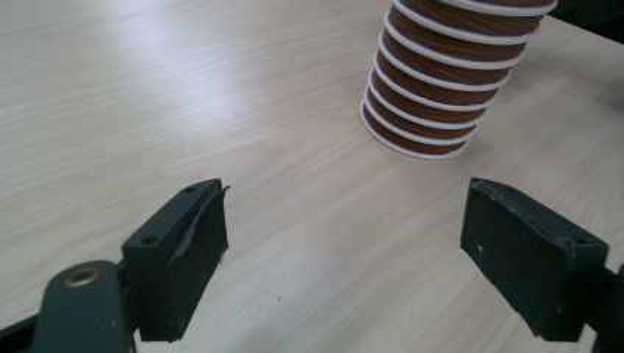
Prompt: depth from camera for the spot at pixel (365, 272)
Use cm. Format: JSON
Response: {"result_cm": 16.8}

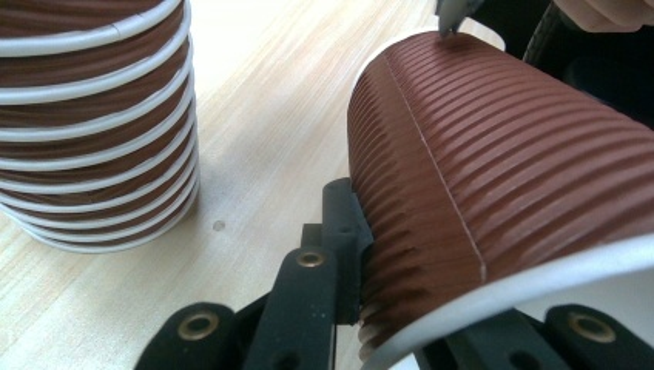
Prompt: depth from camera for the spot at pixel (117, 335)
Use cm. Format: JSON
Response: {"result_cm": 14.7}

